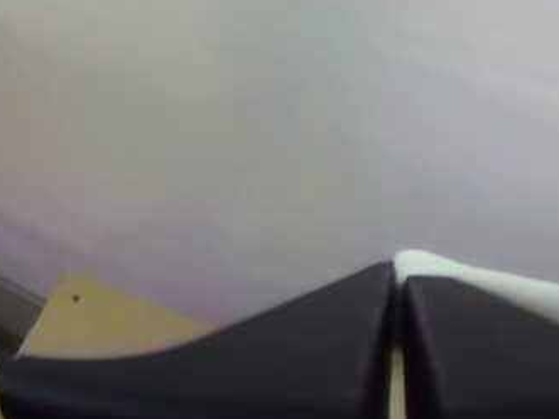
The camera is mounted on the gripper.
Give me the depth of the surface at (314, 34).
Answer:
42.8 cm from the camera.
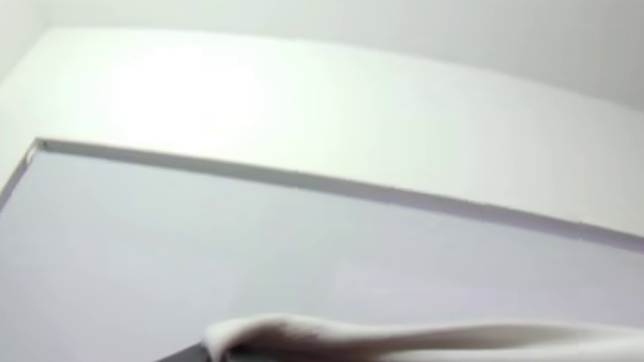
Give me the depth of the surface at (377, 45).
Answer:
110.2 cm from the camera.
